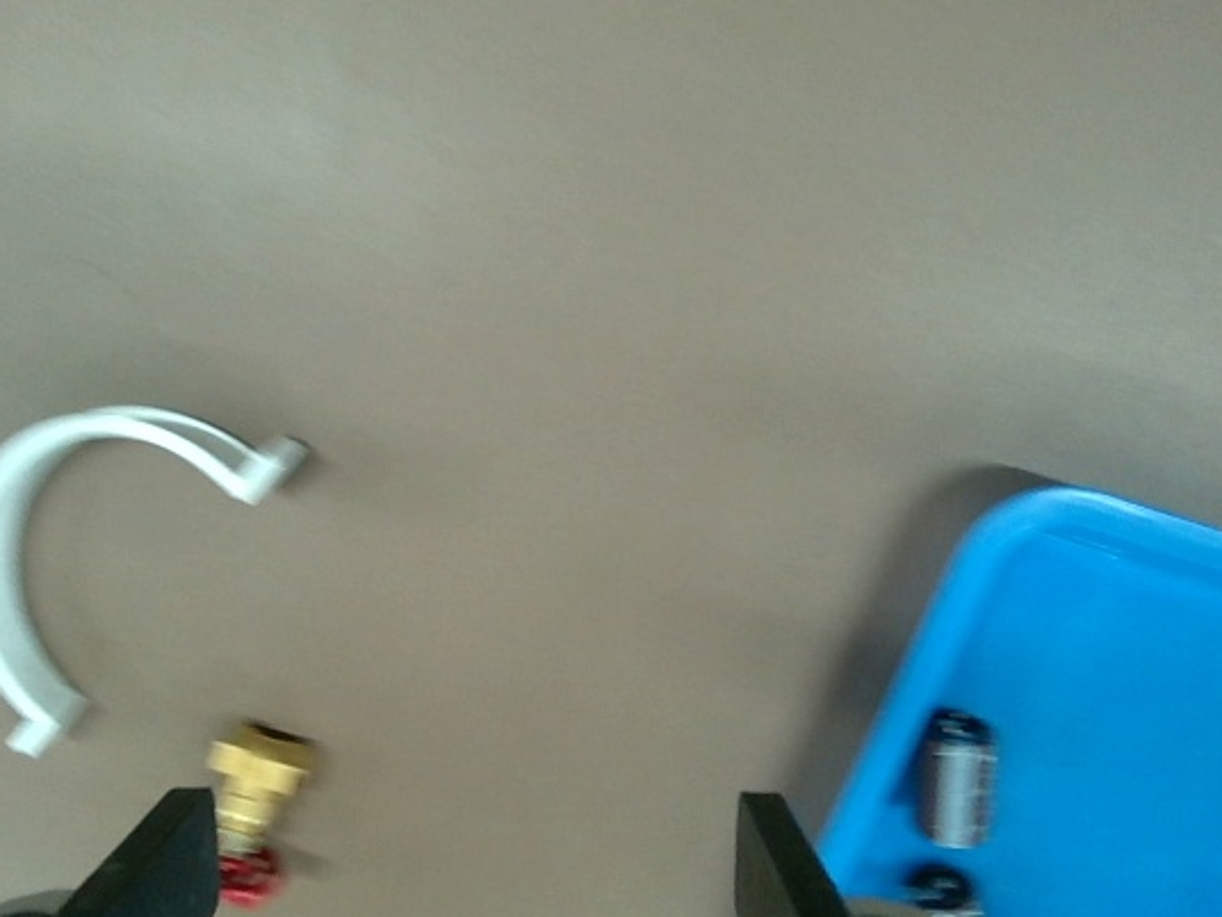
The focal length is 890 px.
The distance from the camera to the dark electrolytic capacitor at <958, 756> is 33 centimetres.
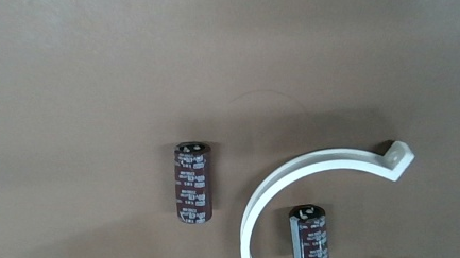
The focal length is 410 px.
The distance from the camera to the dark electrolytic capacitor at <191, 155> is 32 centimetres.
